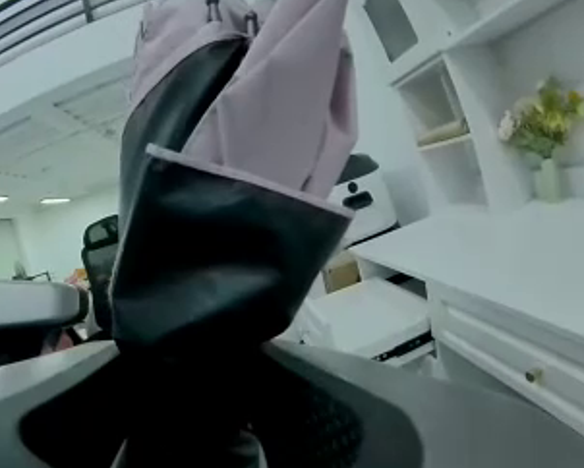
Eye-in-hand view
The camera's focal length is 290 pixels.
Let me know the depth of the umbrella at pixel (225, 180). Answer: Approximately 2.9 inches.
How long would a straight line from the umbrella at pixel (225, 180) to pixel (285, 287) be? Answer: Approximately 1.5 inches.
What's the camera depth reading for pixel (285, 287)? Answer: Approximately 3.7 inches.
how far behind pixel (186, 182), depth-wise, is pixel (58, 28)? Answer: Approximately 62.8 inches.
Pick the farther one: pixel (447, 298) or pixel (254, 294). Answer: Pixel (447, 298).
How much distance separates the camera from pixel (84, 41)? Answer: Approximately 65.0 inches.
